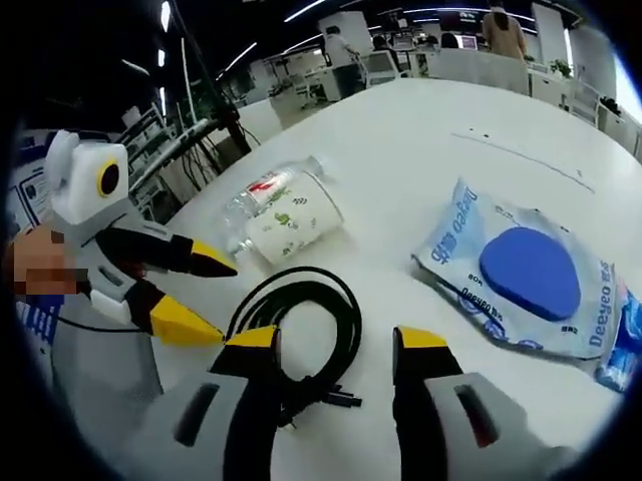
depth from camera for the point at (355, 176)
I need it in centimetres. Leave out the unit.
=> 28.4
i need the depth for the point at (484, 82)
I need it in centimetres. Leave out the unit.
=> 143.7
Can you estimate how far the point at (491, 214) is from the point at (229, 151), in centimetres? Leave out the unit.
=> 198.9
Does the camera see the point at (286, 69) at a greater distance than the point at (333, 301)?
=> yes
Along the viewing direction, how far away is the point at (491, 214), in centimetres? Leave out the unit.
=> 15.8
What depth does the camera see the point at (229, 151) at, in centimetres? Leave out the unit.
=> 165.9
